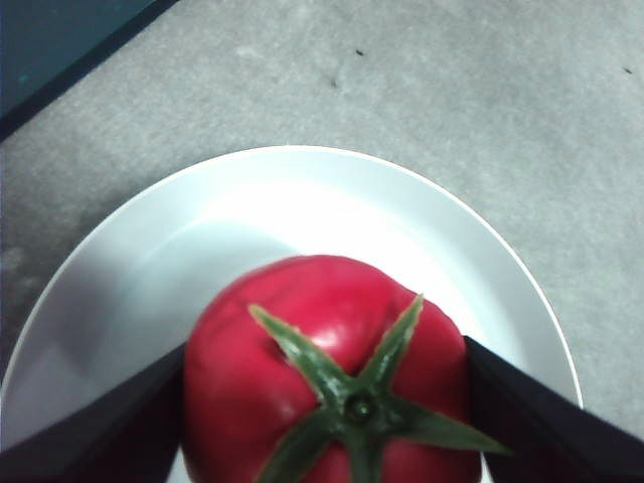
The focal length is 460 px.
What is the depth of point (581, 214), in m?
0.225
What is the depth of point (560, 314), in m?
0.203
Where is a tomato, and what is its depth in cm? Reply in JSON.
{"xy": [289, 417], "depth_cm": 8.4}
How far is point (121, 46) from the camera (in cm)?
19.3
